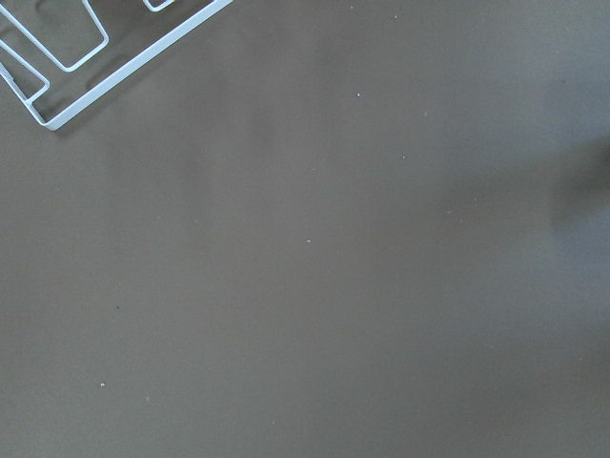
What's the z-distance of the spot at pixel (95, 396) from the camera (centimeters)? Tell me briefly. Relative to the camera, the spot at pixel (95, 396) sits at a depth of 35.6 centimeters.
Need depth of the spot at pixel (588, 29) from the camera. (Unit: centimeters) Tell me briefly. The spot at pixel (588, 29) is at a depth of 39.5 centimeters.
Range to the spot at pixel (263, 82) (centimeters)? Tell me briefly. The range from the camera to the spot at pixel (263, 82) is 37.8 centimeters.
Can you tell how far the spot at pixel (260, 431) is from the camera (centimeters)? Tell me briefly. The distance between the lens and the spot at pixel (260, 431) is 36.1 centimeters.
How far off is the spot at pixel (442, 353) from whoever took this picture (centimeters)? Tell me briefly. The range from the camera to the spot at pixel (442, 353) is 37.2 centimeters.
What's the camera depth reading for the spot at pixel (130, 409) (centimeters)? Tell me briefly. Along the camera's viewing axis, the spot at pixel (130, 409) is 35.7 centimeters out.
